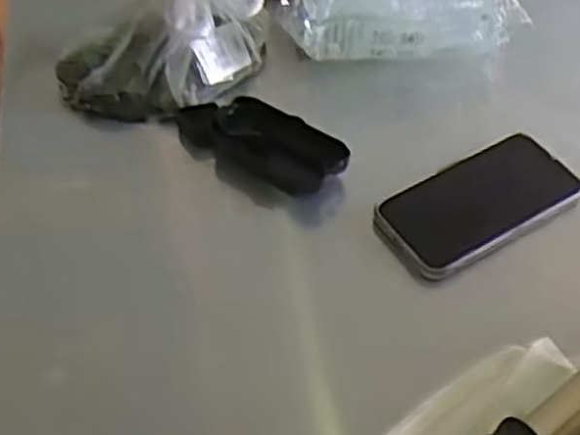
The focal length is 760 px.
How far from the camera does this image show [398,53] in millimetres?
643

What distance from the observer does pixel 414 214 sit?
1.810 ft

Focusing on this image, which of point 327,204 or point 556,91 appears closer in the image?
point 327,204

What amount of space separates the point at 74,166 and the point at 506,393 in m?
0.376

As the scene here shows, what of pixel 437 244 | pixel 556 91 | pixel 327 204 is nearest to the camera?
pixel 437 244

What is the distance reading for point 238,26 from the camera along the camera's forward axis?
629 millimetres

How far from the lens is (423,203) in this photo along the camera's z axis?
558 mm

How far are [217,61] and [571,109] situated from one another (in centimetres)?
30.4

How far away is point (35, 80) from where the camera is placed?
65.2 cm

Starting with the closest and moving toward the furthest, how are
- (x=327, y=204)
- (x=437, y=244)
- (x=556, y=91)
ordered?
(x=437, y=244) → (x=327, y=204) → (x=556, y=91)

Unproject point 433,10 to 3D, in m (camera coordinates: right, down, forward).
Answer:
(0.124, -0.178, 0.652)

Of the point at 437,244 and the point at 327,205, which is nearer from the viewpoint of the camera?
the point at 437,244

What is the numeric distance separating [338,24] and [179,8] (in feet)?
0.473

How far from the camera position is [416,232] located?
54.2 cm

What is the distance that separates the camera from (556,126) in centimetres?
64.3

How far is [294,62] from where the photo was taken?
68.5 cm

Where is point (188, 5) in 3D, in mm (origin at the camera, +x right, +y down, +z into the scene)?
(-73, -152, 545)

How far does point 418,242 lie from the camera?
0.537 metres

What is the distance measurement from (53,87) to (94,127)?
5.7 cm

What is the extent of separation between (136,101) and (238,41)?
9.8cm

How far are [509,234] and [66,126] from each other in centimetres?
36.3

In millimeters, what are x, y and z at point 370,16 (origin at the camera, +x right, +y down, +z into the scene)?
(66, -165, 621)

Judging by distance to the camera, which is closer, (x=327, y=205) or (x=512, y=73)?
(x=327, y=205)
